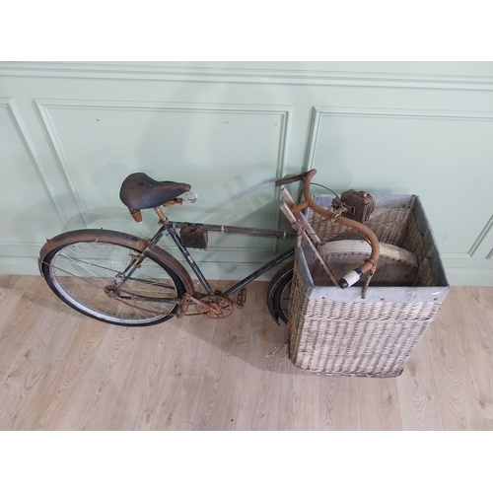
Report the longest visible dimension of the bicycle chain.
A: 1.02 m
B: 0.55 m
B
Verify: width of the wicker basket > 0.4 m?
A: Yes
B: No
A
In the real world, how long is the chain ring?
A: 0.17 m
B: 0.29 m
A
